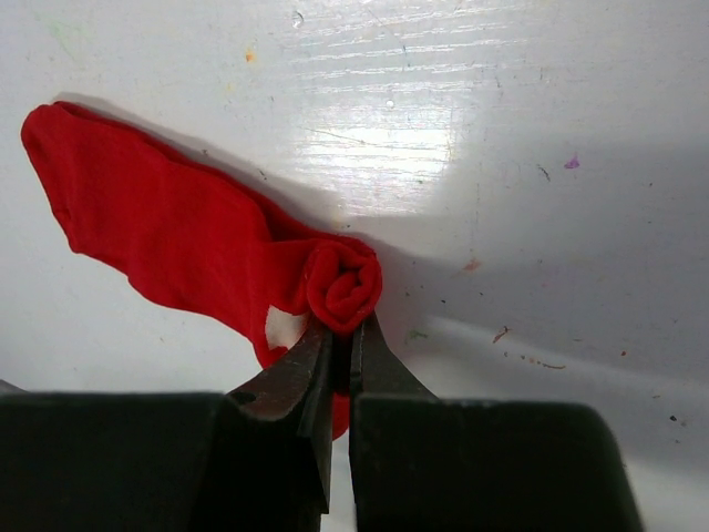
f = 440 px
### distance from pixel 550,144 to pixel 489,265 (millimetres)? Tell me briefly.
The vector from pixel 550,144 to pixel 489,265 has a length of 40 millimetres.

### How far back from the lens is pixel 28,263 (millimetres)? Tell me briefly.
Pixel 28,263 appears at a camera distance of 287 millimetres.

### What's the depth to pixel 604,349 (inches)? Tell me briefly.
From where the picture was taken, pixel 604,349 is about 5.1 inches away.

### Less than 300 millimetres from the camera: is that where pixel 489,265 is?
yes

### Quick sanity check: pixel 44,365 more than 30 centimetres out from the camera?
yes

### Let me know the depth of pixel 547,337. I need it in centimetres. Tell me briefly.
Seen from the camera, pixel 547,337 lies at a depth of 13.6 centimetres.

